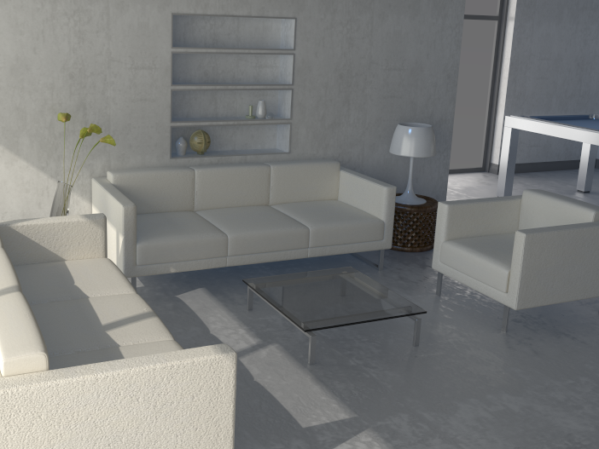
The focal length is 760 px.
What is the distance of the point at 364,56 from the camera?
5.71 m

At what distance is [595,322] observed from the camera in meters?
4.56

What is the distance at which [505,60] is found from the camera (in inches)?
336

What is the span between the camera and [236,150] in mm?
5633

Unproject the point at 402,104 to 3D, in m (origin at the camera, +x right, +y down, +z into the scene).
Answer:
(0.81, -0.95, 5.98)

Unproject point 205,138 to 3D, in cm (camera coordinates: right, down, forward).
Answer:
(-67, -61, 534)

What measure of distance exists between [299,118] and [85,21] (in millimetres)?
1702

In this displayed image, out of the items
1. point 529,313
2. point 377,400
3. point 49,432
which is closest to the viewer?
point 49,432

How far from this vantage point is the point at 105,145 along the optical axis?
4959mm

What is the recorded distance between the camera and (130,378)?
236 centimetres

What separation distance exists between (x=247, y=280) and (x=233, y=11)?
76.9 inches

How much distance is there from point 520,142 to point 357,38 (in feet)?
12.7

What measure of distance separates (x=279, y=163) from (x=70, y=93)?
152 cm

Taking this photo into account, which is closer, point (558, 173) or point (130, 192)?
point (130, 192)

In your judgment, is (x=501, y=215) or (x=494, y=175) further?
(x=494, y=175)

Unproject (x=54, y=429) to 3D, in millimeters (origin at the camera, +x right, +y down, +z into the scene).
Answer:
(-745, 624, 2282)

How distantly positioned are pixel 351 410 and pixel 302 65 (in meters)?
2.89

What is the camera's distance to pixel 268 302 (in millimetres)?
4080

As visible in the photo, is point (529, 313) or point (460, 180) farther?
point (460, 180)

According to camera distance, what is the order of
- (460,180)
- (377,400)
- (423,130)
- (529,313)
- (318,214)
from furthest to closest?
1. (460,180)
2. (423,130)
3. (318,214)
4. (529,313)
5. (377,400)

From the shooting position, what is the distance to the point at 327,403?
11.2ft

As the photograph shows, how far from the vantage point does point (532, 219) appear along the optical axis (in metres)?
4.86

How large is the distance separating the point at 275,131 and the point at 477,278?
2.05 meters
